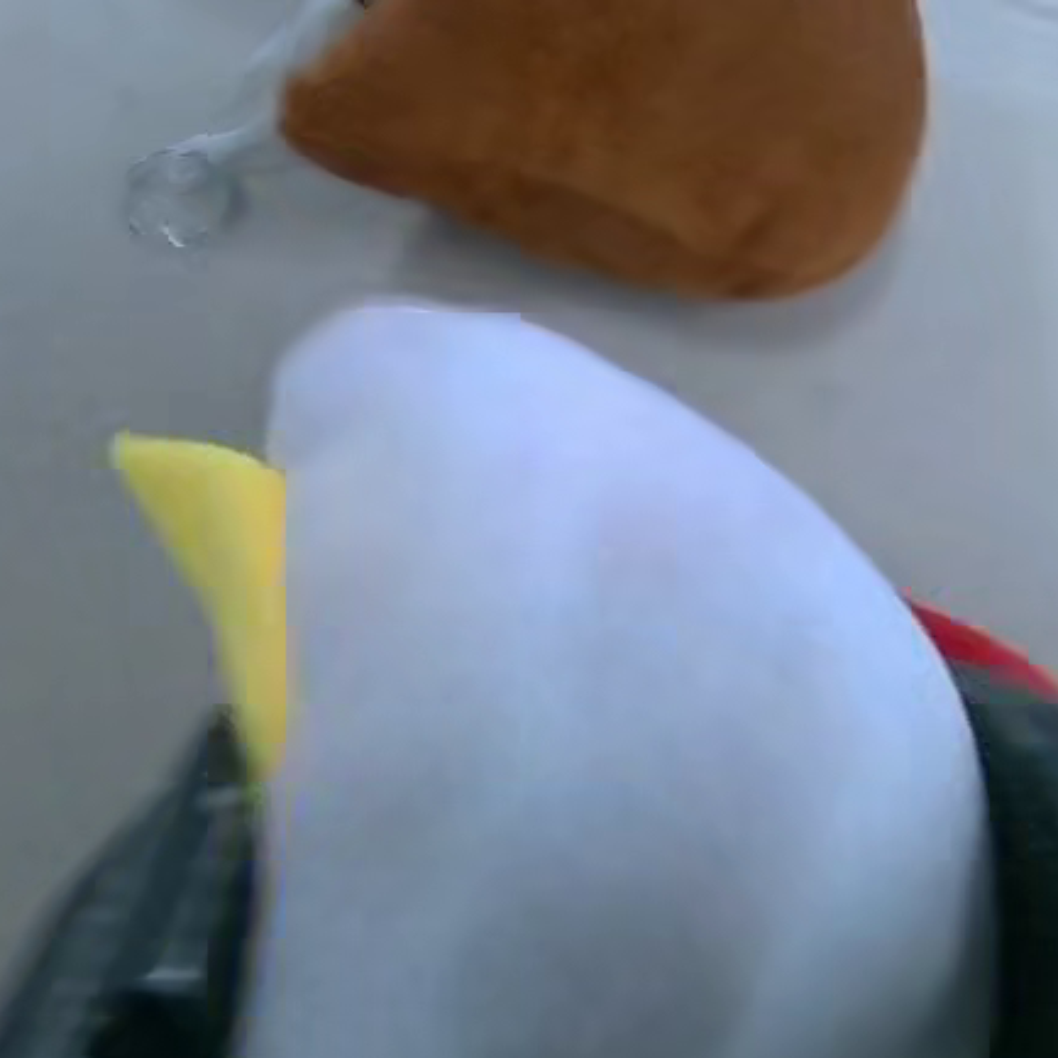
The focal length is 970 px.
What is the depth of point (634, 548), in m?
0.070
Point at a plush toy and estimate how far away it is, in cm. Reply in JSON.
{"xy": [626, 831], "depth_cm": 6.0}
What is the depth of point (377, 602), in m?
0.070
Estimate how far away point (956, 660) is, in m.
0.081
